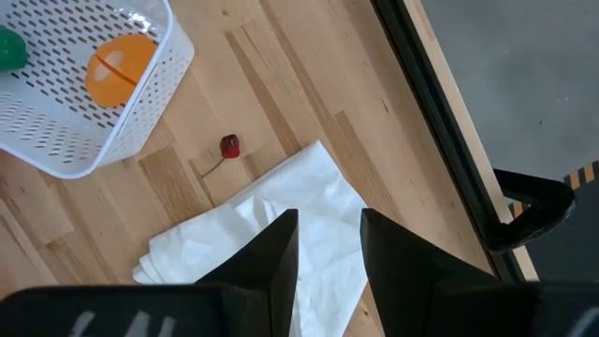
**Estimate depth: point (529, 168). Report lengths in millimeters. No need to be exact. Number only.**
1215

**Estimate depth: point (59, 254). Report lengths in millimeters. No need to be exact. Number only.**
302

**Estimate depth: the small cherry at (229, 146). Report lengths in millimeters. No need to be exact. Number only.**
283

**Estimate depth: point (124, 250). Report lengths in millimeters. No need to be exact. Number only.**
306

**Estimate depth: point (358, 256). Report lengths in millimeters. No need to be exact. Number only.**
300

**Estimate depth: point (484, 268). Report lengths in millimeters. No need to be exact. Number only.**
331

